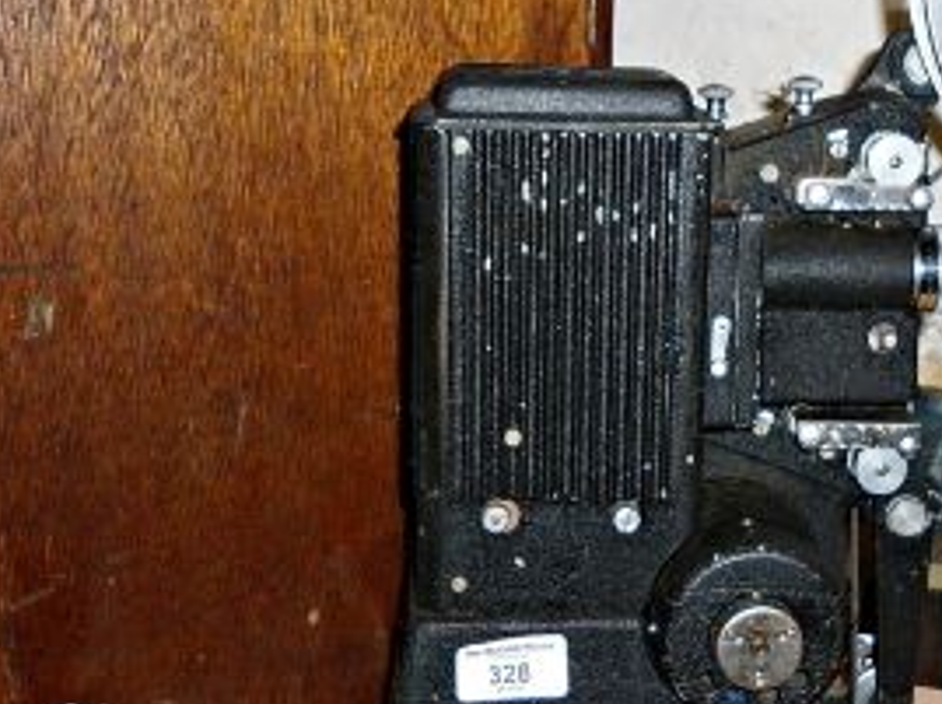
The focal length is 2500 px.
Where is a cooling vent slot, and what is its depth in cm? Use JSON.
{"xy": [572, 309], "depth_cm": 80.0}
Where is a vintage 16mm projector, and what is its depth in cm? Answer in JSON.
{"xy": [782, 369], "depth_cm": 83.1}
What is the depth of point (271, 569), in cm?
90.6
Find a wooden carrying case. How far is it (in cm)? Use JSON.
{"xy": [169, 211], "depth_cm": 85.5}
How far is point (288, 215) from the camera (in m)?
0.877
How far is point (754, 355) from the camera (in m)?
0.827
